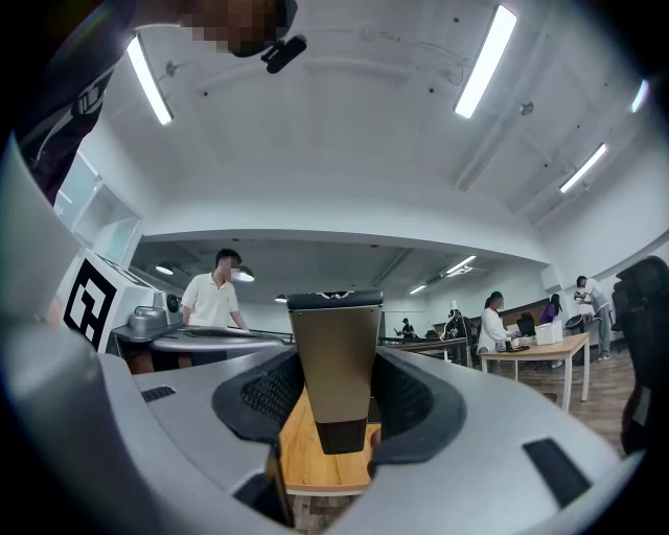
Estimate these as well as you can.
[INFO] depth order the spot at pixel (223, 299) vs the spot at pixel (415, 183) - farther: The spot at pixel (415, 183).
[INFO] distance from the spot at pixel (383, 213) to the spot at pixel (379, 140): 1.31 metres.
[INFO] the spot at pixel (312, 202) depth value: 2.06 metres.
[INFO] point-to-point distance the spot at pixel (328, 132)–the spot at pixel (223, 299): 2.72 metres.
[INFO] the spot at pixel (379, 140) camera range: 2.10 metres.
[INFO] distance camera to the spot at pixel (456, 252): 2.09 metres.
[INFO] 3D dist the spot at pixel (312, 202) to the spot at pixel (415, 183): 1.80 metres.
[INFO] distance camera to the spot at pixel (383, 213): 2.04 metres.
